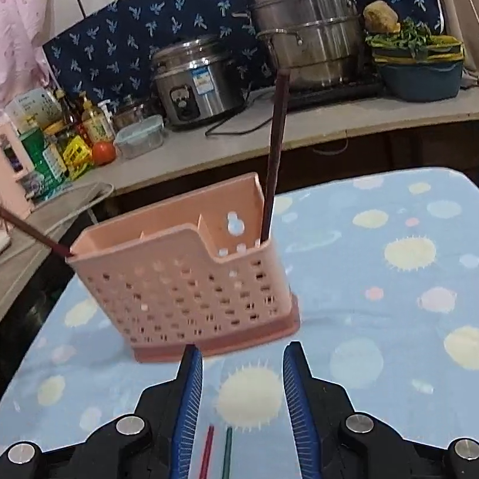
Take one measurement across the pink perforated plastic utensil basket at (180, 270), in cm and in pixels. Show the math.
True size ≈ 15.8 cm
Edge pixels: (157, 203), (205, 354)
Apparent size = √((205 - 157)² + (354 - 203)²) = 158 px
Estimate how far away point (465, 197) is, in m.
0.44
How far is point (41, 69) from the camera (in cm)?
112.5
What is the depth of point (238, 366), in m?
0.34
